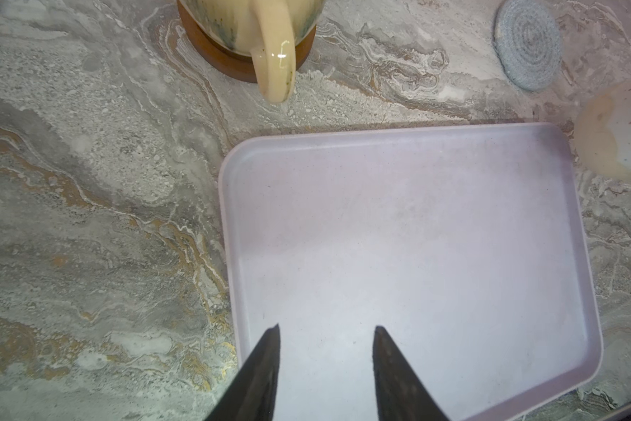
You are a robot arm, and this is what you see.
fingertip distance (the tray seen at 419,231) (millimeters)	165
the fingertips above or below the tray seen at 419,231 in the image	below
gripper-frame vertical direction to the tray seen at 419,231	down
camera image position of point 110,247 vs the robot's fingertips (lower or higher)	higher
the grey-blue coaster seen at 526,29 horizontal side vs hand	right
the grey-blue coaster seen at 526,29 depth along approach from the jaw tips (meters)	0.281
